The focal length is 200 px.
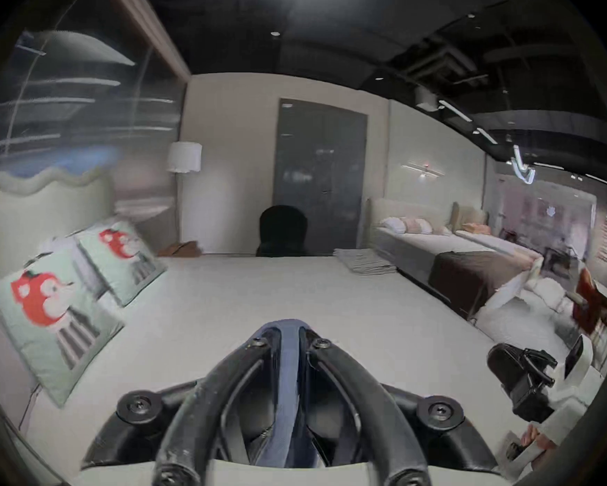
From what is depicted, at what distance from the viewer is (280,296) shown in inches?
32.69

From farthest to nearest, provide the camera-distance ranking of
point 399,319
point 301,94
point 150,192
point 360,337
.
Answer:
point 301,94 → point 150,192 → point 399,319 → point 360,337

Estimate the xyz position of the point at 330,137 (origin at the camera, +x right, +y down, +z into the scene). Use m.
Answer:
(0.403, -1.567, 2.652)

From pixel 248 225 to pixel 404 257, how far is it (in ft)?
6.95

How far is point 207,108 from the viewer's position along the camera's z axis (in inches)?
82.99

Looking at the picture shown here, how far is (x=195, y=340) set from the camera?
50.5cm

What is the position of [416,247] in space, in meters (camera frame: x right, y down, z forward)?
(1.311, 0.043, 2.058)

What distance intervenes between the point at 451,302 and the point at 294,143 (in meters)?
2.71

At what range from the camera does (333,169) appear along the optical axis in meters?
2.80

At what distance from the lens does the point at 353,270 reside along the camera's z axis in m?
1.14

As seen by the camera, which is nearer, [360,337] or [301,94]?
[360,337]

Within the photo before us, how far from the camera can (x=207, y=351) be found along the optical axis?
47.2 cm

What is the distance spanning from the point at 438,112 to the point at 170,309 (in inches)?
200.19

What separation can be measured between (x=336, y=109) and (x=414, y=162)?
5.583ft

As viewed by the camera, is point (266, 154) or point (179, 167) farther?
point (266, 154)

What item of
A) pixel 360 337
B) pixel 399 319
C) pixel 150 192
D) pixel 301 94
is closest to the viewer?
pixel 360 337

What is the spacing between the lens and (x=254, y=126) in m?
2.35

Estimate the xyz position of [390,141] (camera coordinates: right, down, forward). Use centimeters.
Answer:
(147.9, -171.1, 285.2)

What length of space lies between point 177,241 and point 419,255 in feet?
9.86

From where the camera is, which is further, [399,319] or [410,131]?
[410,131]

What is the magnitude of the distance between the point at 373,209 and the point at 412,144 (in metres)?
1.56

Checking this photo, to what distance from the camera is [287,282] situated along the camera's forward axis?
0.96 m

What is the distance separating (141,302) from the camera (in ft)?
2.04
